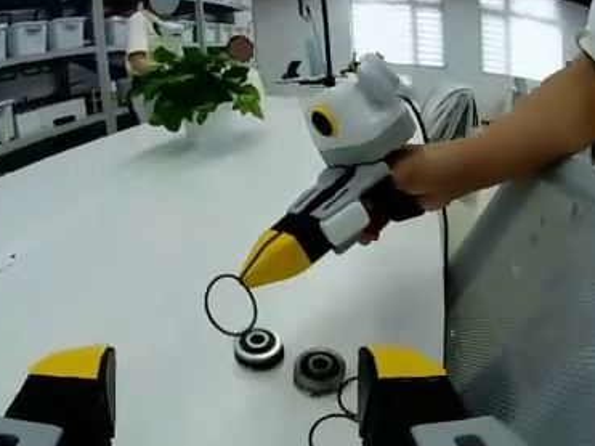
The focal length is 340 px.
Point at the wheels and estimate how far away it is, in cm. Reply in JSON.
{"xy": [260, 348], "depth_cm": 26.7}
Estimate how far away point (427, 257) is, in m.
0.396
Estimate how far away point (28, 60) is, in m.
1.713
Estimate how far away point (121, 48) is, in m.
2.422
